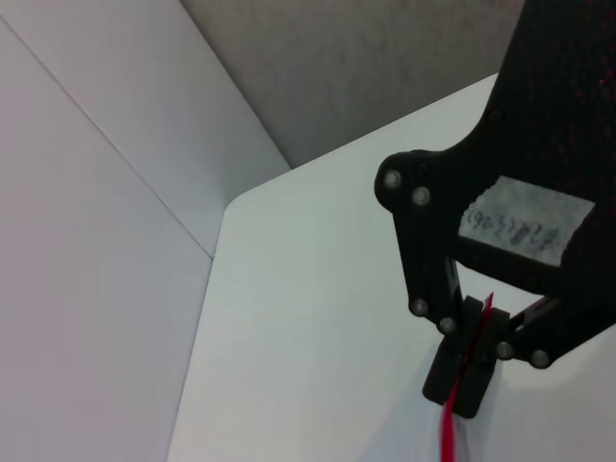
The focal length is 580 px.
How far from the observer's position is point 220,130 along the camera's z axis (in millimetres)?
746

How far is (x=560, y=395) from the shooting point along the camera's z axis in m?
0.353

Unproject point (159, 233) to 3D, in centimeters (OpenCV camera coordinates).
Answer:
(-13.9, 0.0, 57.5)

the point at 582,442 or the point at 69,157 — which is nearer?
the point at 582,442

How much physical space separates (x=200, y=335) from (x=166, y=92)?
0.887ft

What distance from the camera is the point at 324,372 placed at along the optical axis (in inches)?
18.25

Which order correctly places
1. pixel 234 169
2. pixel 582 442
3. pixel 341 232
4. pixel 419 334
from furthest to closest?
pixel 234 169, pixel 341 232, pixel 419 334, pixel 582 442

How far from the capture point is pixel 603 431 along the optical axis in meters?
0.326

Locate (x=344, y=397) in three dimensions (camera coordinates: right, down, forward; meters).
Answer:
(0.031, 0.121, 0.435)

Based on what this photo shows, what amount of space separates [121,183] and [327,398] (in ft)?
0.887

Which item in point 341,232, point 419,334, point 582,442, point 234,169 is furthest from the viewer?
point 234,169

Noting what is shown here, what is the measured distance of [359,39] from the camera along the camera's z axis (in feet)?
2.503

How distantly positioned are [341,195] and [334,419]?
0.838 feet

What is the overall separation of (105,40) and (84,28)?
0.087 feet

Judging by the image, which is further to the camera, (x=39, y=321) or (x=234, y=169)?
(x=234, y=169)

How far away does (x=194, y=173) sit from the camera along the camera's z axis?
66.2 cm

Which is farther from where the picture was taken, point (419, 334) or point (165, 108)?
point (165, 108)

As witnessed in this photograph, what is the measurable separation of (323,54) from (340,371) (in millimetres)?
472

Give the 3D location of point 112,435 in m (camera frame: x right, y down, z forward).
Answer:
(-0.144, 0.154, 0.450)

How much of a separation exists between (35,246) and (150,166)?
7.05 inches

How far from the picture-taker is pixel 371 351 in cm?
45.1

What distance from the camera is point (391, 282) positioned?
48.8cm

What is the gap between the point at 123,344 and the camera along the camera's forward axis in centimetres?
48.8
